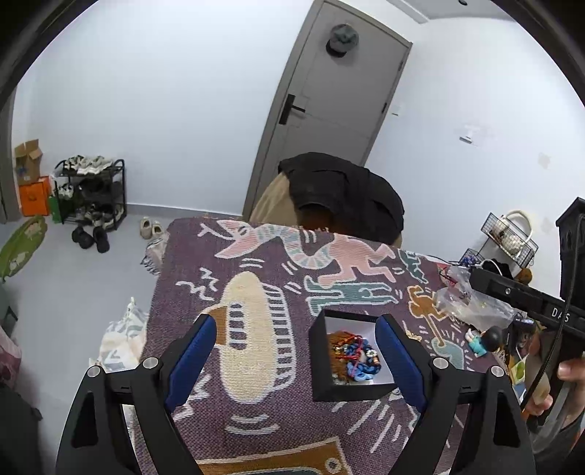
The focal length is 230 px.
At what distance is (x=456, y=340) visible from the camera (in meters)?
0.404

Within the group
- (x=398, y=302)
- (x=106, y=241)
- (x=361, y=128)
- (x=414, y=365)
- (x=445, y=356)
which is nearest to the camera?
(x=414, y=365)

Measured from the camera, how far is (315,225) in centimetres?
72.0

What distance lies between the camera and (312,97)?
1.304 meters

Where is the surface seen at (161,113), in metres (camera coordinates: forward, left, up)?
(1.105, 0.902, 0.952)

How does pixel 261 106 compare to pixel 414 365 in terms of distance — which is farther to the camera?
pixel 261 106

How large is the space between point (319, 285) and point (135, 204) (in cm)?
174.3

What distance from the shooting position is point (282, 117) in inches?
53.63

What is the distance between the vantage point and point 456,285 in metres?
0.509

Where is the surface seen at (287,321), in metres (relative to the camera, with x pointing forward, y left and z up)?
(0.333, 0.011, -0.102)

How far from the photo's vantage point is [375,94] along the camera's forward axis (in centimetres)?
135.6

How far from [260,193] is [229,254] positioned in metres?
1.394

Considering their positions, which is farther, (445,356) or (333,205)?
(333,205)

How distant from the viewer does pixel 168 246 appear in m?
0.357

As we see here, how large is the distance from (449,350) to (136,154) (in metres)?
1.946

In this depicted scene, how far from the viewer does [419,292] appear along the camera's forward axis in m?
0.518

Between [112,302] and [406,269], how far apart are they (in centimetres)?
138.3

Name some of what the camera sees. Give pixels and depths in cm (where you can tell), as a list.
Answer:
- shoe rack [91,189]
- small black box [351,391]: 22.0 cm
- patterned purple cloth [256,365]: 25.9 cm
